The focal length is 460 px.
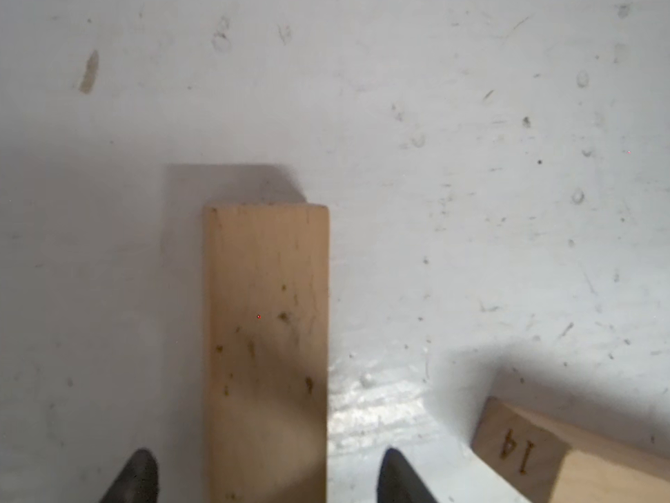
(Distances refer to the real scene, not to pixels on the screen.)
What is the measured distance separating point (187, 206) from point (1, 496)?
69mm

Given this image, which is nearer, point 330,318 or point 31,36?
point 31,36

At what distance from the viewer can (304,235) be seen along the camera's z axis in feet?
0.306

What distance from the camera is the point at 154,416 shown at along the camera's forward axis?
102 mm

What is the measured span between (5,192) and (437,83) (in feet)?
0.325

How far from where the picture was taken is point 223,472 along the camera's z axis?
0.095m

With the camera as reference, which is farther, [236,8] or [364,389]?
[364,389]

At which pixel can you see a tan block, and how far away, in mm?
[264,347], 94 mm

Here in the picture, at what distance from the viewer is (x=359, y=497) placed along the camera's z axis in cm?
12.4

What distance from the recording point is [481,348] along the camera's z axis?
0.129 m

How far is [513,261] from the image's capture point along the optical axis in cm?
12.8

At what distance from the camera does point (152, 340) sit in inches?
3.92

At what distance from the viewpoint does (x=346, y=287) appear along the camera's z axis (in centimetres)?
11.4

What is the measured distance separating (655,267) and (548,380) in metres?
0.043

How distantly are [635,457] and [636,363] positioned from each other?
0.083ft

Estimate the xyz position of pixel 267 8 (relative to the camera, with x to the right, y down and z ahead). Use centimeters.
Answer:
(-1.5, -5.0, 9.8)

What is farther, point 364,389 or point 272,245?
point 364,389

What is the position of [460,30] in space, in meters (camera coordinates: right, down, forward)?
(0.029, -0.050, 0.114)
